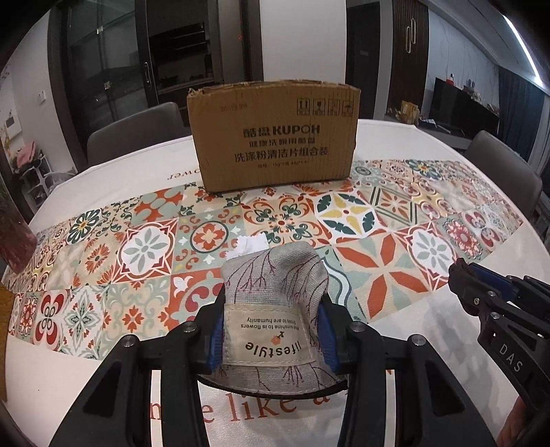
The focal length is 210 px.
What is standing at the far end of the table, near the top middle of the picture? It's a brown cardboard box with printing on its front.
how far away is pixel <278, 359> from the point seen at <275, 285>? ~3.7 cm.
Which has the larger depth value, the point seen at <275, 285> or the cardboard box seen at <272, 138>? The cardboard box.
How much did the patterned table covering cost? The photo doesn't show what it cost, so I can't tell.
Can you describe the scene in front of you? You're looking along a white table with a colourful tile-patterned covering, with a printed brown box at the far end. Your black gripper is in the foreground with a pale, wrinkled pack between its jaws, and another black robot arm reaches in from the right. Dark chairs and cabinets are around and behind the table.
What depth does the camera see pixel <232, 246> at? ~24.0 cm.
